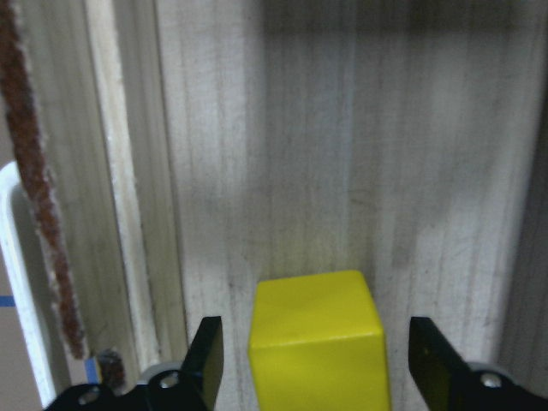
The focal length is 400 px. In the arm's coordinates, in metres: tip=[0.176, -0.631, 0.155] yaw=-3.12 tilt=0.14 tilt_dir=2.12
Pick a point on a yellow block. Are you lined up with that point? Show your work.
Yellow block: pixel (317, 353)
Where the gripper would land: (309, 301)
Error right in the image ≈ 0.000 m
Error up in the image ≈ -0.005 m
Image right, in the arm's axes = (cos(yaw), sin(yaw)) = (cos(-3.12), sin(-3.12)) = (-1.000, -0.022)
Image up, in the arm's axes = (-sin(yaw), cos(yaw)) = (0.022, -1.000)
Move = error right * image right + error up * image up = 0.000 * (-1.000, -0.022) + (-0.005) * (0.022, -1.000) = (0.000, 0.005) m
Target = tip + move = (0.176, -0.631) + (0.000, 0.005) = (0.176, -0.626) m
Distance to move = sqrt(0.000^2 + 0.005^2) = 0.005 m
Lined up (within 0.02 m)? 0.005 < 0.02, so yes
